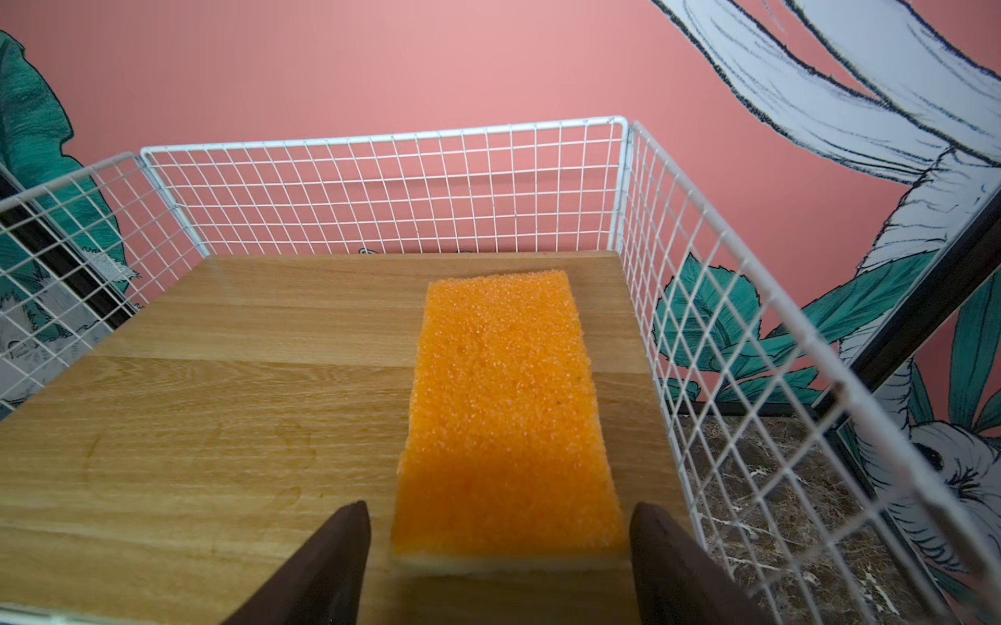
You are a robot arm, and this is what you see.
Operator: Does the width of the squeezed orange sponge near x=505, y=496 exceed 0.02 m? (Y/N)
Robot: Y
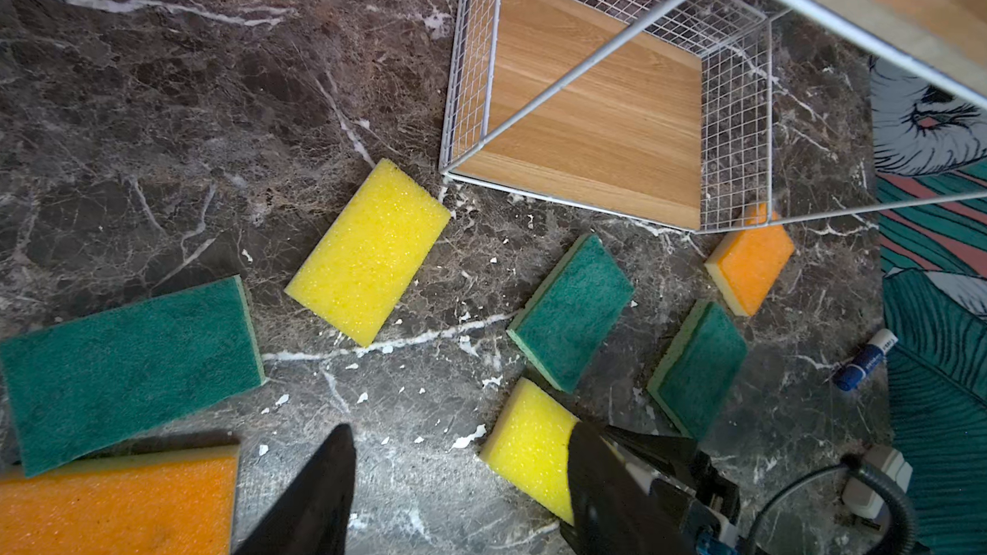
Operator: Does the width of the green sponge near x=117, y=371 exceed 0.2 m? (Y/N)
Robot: N
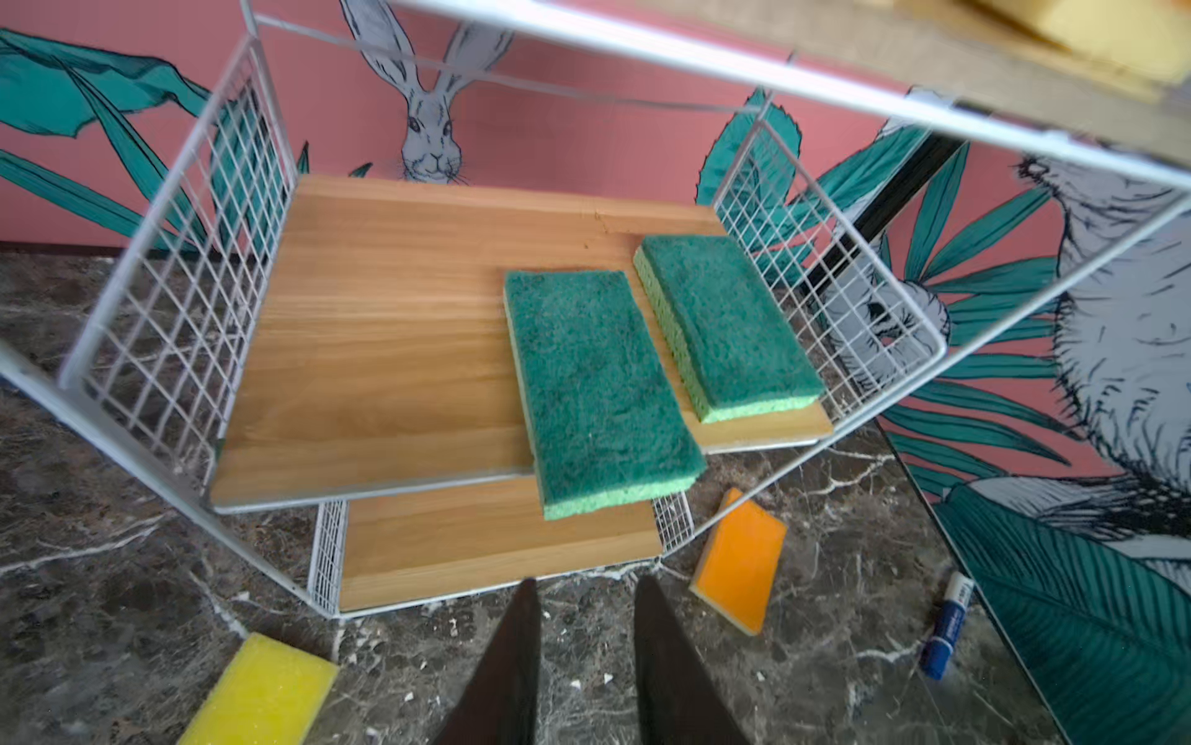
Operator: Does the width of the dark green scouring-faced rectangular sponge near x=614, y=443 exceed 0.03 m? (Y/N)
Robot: Y
